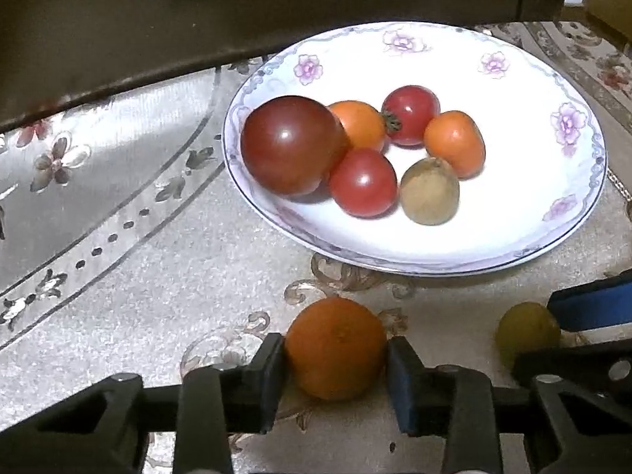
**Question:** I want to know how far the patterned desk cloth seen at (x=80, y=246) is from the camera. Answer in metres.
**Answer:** Roughly 0.202 m from the viewpoint.

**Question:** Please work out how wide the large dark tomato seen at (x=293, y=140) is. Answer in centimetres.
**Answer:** My estimate is 4.0 cm.

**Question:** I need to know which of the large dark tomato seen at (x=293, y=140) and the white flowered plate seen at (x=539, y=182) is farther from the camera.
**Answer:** Looks like the white flowered plate.

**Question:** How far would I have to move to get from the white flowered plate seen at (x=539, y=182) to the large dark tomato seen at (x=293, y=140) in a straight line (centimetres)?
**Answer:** It's about 11.8 cm.

